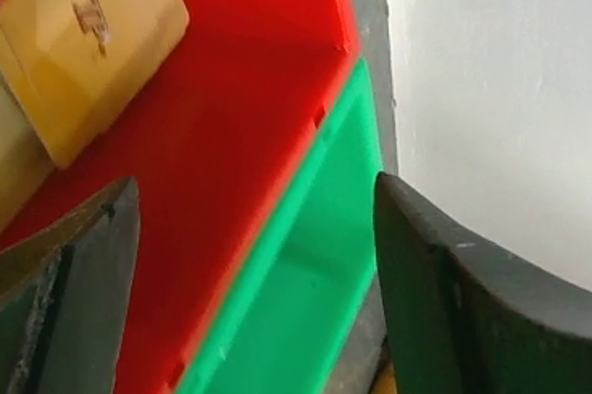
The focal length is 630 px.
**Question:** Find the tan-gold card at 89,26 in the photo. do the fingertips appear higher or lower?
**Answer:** Lower.

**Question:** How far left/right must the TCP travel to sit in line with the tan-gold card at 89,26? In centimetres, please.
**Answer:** Left 5.1 centimetres.

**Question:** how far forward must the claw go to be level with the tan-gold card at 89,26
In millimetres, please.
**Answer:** 64 millimetres.

